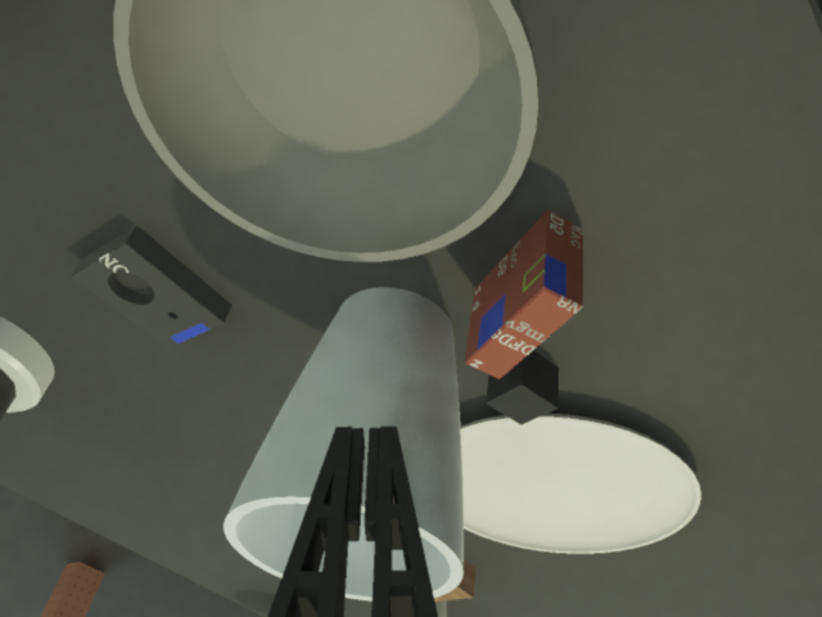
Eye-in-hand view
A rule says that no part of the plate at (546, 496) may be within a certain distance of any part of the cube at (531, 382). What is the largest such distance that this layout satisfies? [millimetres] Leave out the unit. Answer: 10
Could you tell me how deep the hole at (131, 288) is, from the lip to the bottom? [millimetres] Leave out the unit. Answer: 7
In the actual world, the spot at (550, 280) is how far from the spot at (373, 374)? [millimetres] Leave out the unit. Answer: 81
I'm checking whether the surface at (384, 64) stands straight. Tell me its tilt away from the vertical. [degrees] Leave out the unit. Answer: 90
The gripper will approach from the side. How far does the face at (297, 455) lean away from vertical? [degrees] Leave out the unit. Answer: 7
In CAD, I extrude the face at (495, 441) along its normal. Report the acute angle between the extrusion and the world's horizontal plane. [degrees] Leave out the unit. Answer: 90
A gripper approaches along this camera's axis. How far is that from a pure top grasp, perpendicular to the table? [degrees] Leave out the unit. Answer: 49
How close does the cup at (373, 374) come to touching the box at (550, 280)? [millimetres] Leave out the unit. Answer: 15
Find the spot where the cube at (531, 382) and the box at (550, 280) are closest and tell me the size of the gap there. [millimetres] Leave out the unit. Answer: 30
